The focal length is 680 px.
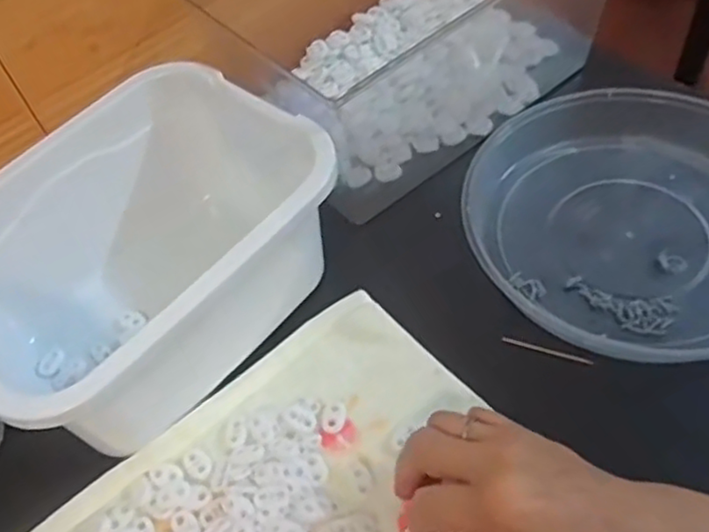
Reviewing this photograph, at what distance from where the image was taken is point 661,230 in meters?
0.511

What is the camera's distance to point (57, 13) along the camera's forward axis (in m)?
0.486

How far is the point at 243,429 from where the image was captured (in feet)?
1.434

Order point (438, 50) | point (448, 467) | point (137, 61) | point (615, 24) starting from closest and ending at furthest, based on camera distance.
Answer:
point (448, 467) < point (137, 61) < point (438, 50) < point (615, 24)

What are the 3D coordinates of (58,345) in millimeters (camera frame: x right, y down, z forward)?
(-220, 59, 491)

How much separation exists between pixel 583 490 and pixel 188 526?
0.749ft

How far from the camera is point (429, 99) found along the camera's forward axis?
0.595 metres

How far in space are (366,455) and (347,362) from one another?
6.3 cm

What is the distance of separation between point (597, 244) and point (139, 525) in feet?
1.210

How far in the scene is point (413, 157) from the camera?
0.575m

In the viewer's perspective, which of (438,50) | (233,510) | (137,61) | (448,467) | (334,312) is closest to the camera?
(448,467)

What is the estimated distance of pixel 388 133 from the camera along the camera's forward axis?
1.899ft

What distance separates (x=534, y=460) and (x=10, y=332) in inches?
14.05

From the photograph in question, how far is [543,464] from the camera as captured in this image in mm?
341

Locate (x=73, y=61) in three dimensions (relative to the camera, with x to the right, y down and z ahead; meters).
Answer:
(-0.219, -0.159, 0.514)

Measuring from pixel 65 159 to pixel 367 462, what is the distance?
0.301 meters

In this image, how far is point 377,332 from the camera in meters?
0.466

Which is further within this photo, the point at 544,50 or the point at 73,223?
the point at 544,50

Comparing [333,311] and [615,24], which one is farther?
[615,24]

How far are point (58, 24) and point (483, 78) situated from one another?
0.352 metres

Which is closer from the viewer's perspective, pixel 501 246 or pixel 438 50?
pixel 501 246

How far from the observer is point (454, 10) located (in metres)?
0.654

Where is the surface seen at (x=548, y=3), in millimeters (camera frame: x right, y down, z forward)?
(176, -239, 629)
